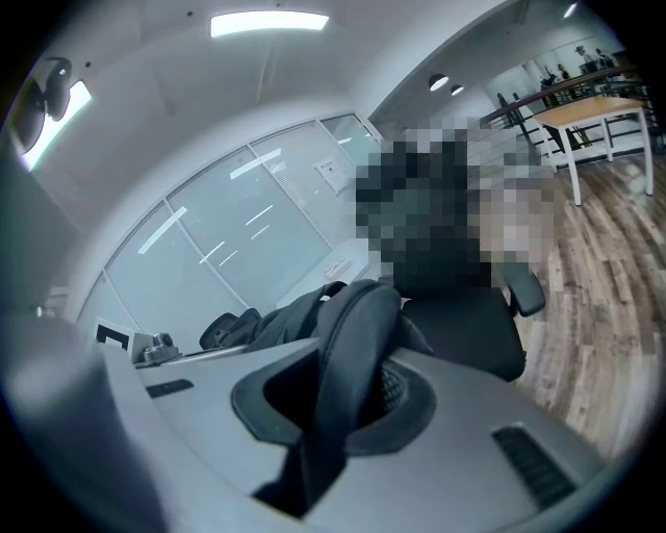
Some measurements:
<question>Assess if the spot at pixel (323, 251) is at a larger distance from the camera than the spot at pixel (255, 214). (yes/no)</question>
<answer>Yes</answer>
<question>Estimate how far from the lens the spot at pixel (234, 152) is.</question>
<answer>4.4 ft</answer>
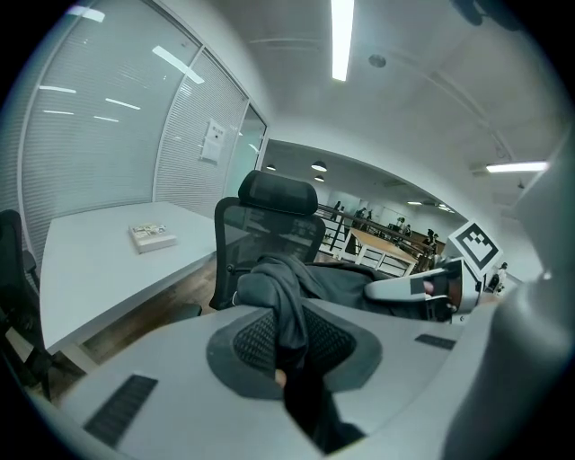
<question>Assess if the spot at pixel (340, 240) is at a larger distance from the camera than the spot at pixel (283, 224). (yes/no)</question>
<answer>Yes</answer>
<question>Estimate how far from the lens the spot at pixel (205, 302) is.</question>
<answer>3.4 ft</answer>
